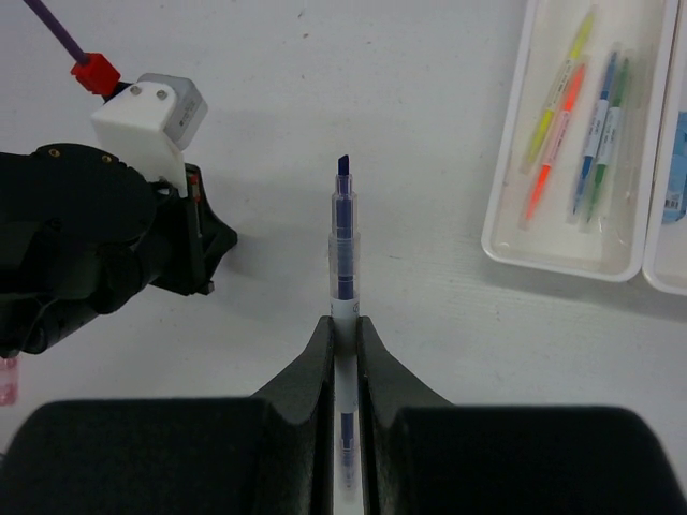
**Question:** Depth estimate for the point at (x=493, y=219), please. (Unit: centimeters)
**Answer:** 29.2cm

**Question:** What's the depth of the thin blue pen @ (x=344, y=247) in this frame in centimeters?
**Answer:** 13.1cm

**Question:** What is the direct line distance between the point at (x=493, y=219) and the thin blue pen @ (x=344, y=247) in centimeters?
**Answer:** 19.2cm

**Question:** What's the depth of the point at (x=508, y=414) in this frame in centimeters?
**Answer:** 3.4cm

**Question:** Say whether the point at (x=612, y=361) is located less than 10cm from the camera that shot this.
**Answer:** No

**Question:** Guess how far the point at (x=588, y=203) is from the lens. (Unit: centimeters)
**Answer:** 32.7cm

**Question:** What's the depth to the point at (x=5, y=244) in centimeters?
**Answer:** 17.8cm

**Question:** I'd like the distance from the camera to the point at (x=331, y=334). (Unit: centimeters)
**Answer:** 12.8cm

